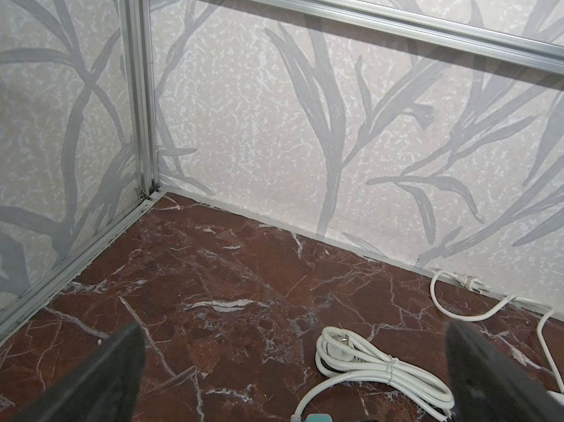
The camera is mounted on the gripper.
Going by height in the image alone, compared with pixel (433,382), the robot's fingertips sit higher.
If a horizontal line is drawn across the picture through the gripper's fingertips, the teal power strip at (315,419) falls below it.
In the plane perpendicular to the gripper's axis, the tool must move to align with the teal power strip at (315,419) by 2.2 centimeters right and 24.6 centimeters down.
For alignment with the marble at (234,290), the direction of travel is left.
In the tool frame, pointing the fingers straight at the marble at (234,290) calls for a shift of 9.0 centimeters left and 29.0 centimeters down.
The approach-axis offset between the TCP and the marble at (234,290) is 28.6 centimeters.
